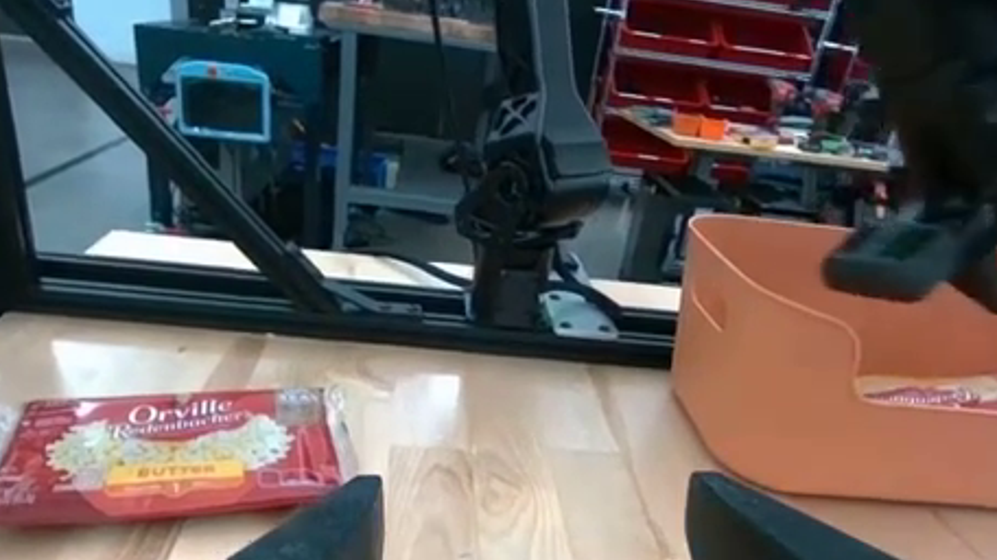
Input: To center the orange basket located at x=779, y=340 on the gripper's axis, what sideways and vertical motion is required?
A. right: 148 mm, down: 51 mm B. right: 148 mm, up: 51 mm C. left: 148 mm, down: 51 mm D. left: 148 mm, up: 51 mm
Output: A
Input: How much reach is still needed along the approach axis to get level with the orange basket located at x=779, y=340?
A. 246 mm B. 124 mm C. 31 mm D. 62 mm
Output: A
